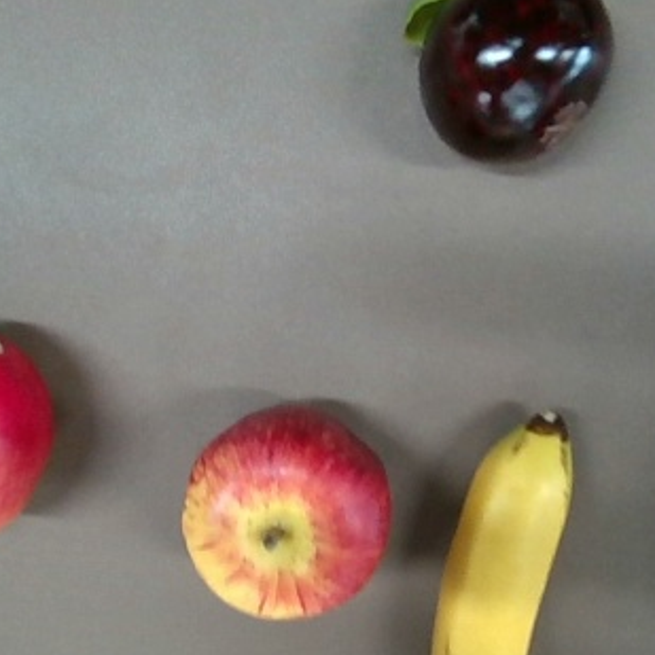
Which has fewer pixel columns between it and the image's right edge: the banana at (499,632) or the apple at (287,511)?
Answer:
The banana.
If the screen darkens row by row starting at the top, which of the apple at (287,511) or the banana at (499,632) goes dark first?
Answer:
The apple.
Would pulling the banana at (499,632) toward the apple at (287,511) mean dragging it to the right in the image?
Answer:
No.
